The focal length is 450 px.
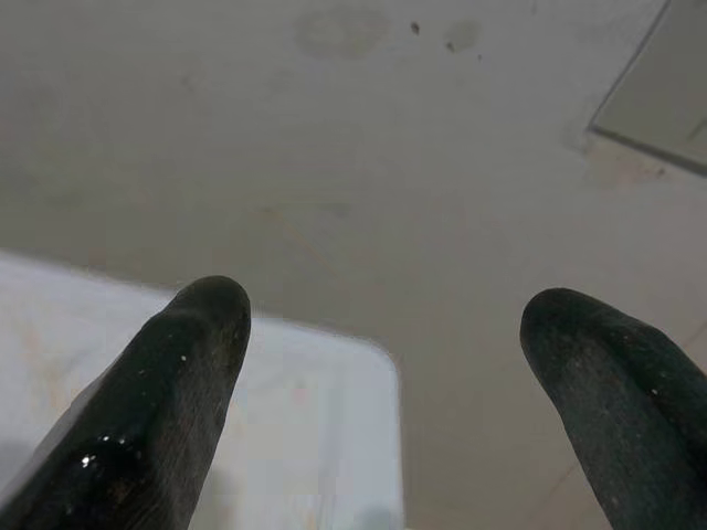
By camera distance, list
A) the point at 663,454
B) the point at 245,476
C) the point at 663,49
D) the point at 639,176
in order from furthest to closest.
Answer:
1. the point at 639,176
2. the point at 663,49
3. the point at 245,476
4. the point at 663,454

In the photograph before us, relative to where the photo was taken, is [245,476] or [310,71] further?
[310,71]

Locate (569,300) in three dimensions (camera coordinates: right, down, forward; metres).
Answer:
(0.042, 0.006, 0.090)

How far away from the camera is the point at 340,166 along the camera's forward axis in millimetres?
467

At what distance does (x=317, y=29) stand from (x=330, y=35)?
0.013 metres

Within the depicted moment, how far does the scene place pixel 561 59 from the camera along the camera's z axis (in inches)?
15.80

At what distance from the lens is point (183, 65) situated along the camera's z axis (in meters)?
0.421

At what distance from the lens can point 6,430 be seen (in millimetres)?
172

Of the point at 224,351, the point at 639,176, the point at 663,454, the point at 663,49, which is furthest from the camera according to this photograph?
the point at 639,176

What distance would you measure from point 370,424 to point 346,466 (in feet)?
0.094

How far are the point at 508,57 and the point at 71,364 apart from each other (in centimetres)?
40.9

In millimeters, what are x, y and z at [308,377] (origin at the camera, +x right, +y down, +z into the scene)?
(-28, 58, 241)

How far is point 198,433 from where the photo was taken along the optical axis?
7.2cm

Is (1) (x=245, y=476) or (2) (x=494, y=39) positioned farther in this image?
(2) (x=494, y=39)

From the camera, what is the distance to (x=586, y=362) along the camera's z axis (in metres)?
0.079

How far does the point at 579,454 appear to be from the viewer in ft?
0.270

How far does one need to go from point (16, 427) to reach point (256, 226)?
1.166 feet

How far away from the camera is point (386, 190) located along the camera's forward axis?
47.9 cm

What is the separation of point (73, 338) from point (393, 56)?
0.344 metres

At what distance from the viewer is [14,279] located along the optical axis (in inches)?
9.15

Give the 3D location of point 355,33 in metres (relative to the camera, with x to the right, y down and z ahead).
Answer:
(-0.005, -0.212, 0.399)

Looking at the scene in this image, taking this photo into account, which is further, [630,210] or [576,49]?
[630,210]

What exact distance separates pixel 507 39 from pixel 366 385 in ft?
1.090
